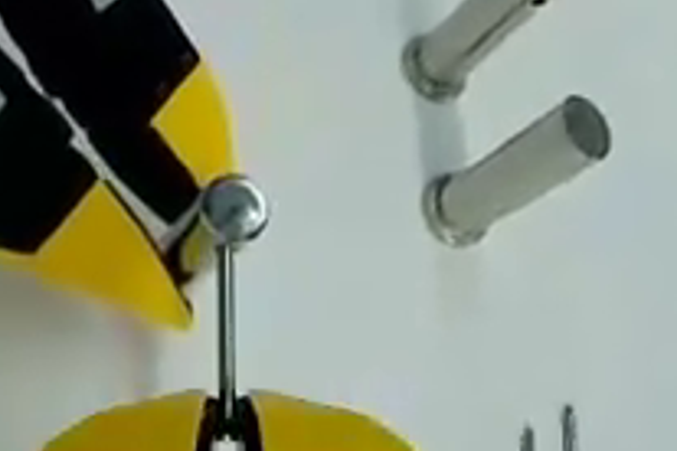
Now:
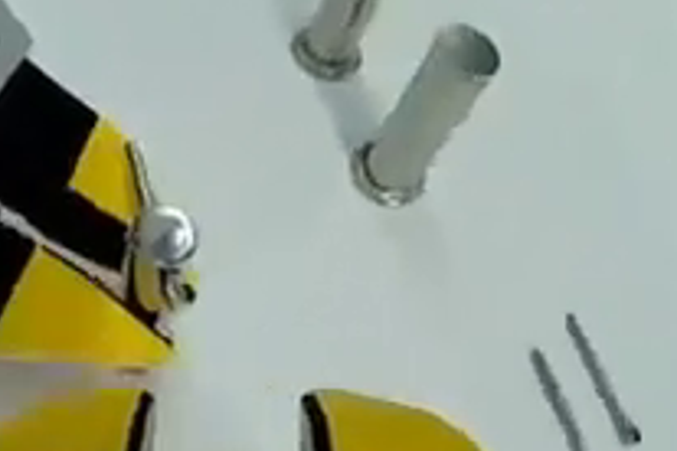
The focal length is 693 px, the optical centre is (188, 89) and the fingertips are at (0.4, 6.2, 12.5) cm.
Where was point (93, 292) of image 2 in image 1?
[138, 239]
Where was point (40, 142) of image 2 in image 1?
[135, 68]
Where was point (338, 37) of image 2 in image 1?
[451, 59]
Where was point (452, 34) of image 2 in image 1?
[576, 105]
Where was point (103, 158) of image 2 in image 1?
[195, 107]
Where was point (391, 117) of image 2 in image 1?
[484, 161]
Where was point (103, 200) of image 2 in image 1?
[182, 151]
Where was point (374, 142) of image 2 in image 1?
[454, 176]
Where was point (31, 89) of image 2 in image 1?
[142, 9]
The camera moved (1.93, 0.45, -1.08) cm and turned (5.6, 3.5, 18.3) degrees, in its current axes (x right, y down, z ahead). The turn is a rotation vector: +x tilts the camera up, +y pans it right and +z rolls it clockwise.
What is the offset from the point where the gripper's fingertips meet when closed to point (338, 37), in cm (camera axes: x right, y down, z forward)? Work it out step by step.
Match in image 1: (451, 59)
Lens distortion: too large to triangulate
Estimated depth: about 23.8 cm
Right of the camera = (x - centre x) * depth / focal length = (338 - 188) * 23.8 / 693 = 5.2 cm
Down from the camera = (y - centre y) * depth / focal length = (37 - 89) * 23.8 / 693 = -1.8 cm
Offset = (right, down, depth) - fingertips = (5.2, -1.8, 23.8) - (0.4, 6.2, 12.5) = (4.8, -8.0, 11.3) cm
If I closed now, would that point be between the fingertips? no
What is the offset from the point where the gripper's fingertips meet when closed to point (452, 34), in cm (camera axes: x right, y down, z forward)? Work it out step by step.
Match in image 1: (576, 105)
Lens distortion: too large to triangulate
Estimated depth: about 17.8 cm
Right of the camera: about 7.2 cm
Down from the camera: about -1.5 cm
Offset = (right, down, depth) - fingertips = (7.2, -1.5, 17.8) - (0.4, 6.2, 12.5) = (6.8, -7.7, 5.3) cm
If I closed now, would that point be between the fingertips? no
